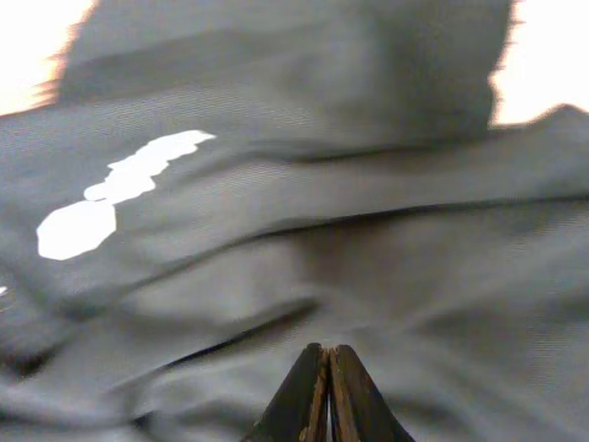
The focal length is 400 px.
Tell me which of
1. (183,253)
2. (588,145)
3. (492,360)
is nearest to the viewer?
(588,145)

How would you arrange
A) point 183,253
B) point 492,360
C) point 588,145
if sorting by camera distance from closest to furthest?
point 588,145 < point 492,360 < point 183,253

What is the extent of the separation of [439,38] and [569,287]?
0.12 m

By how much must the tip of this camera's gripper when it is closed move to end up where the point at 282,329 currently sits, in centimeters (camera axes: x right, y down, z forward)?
(-1.3, 2.0, 10.7)

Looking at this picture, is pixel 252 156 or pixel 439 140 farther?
pixel 252 156

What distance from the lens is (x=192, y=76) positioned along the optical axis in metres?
0.18

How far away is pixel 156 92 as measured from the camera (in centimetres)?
18.6

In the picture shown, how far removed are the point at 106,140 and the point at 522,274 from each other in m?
0.20

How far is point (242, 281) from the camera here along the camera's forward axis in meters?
0.20

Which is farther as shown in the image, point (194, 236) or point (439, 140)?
point (194, 236)

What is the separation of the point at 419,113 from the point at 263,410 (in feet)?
0.56

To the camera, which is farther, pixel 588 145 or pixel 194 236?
pixel 194 236

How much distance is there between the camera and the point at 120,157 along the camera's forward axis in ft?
0.65

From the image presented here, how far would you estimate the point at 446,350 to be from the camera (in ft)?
0.60

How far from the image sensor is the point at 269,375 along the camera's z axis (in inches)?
8.27

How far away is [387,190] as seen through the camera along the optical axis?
6.69 inches

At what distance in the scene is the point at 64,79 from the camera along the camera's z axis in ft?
0.64

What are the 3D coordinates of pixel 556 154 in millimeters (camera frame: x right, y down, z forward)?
(105, -27, 150)

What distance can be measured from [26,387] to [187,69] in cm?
20.2

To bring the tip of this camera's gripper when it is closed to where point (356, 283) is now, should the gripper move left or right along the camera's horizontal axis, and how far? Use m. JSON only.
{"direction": "right", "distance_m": 0.022}

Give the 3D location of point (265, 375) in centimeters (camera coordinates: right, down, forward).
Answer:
(-1.5, 8.1, 21.0)

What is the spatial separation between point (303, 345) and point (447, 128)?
12.4 cm

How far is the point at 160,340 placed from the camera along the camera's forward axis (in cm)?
21.6

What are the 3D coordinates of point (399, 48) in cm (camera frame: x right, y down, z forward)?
(4.2, -6.9, 15.6)

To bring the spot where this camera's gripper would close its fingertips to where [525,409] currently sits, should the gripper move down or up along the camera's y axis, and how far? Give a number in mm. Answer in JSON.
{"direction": "down", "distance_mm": 54}

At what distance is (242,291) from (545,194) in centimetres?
14.3

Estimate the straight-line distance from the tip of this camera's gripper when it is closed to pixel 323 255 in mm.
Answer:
92
